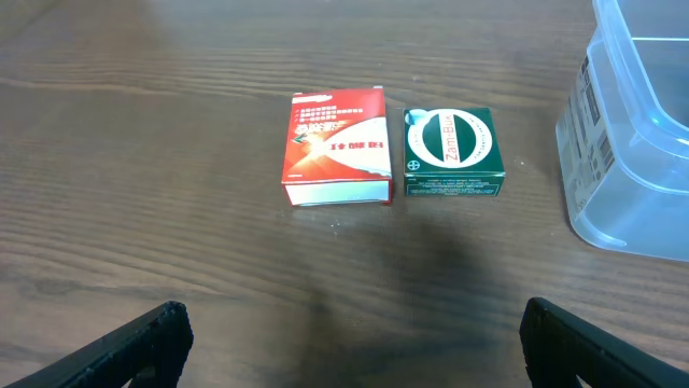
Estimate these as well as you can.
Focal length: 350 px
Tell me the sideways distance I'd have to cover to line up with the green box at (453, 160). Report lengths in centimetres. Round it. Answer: 7 cm right
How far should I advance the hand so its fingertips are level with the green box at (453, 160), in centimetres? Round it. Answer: 14 cm
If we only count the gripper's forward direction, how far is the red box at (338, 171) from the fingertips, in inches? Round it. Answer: 5 in
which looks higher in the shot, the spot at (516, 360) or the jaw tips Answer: the jaw tips
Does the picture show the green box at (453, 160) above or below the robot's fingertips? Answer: above
